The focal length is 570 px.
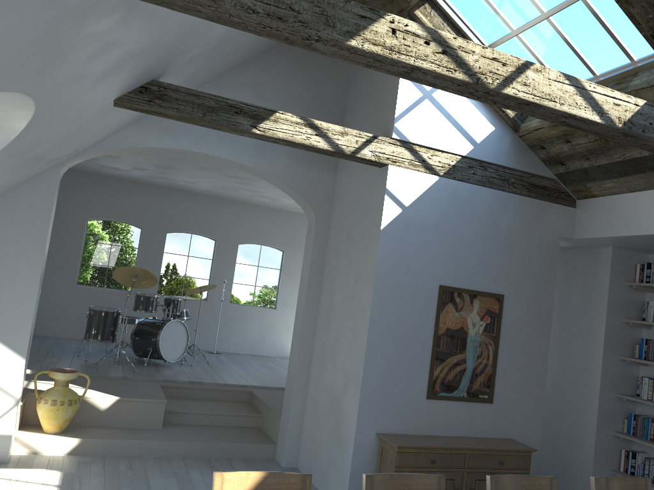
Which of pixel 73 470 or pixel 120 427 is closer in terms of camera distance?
pixel 73 470

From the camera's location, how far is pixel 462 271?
535 centimetres

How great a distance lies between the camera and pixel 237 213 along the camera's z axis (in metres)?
11.1

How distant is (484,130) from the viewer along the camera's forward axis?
5.50 metres

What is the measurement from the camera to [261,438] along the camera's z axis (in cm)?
641

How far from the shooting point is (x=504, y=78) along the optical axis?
3171 mm

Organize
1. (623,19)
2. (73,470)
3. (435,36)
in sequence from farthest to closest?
(73,470) > (623,19) > (435,36)

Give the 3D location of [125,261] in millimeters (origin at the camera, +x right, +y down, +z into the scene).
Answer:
(-3706, 311, 10418)

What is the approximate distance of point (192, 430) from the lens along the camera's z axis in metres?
6.34

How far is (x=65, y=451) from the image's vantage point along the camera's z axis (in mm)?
5447

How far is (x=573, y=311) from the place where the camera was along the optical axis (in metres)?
6.40

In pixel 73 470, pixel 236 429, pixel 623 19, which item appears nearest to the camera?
pixel 623 19

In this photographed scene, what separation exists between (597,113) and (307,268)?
138 inches

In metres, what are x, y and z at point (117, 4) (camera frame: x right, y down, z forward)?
(-1.00, -1.15, 2.71)

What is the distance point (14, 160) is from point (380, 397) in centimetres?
352

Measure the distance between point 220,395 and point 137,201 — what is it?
4.62m

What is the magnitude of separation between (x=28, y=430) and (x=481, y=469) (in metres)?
4.30

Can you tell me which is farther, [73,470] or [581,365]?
[581,365]

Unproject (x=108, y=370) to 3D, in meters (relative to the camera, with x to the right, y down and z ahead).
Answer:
(-2.84, 1.63, 7.36)

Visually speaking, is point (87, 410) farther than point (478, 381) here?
Yes

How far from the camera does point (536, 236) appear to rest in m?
5.69

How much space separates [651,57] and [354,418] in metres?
3.78

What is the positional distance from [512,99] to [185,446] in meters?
4.66
